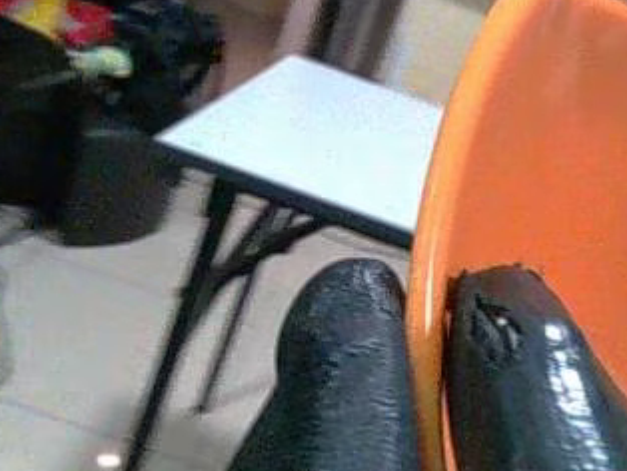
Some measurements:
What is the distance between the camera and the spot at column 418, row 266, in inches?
3.6 inches.
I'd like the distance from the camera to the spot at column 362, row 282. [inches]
3.5 inches.
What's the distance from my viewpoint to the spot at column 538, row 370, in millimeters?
68 millimeters.
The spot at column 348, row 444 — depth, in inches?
2.5 inches.
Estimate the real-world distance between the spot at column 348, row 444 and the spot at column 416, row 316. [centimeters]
2.3 centimeters.
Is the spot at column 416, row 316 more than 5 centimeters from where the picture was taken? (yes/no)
Yes.
